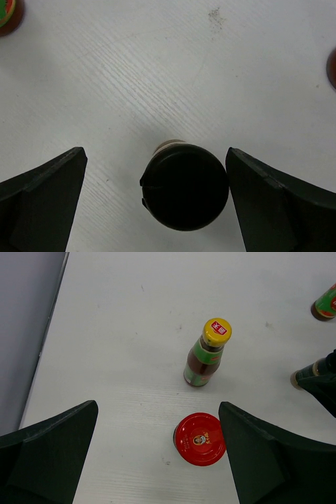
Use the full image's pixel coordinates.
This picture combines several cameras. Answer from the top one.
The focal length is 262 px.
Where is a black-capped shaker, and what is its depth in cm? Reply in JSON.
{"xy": [185, 185], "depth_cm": 11.9}
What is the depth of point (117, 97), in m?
0.228
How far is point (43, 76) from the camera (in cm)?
23.0
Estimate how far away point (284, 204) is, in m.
0.080
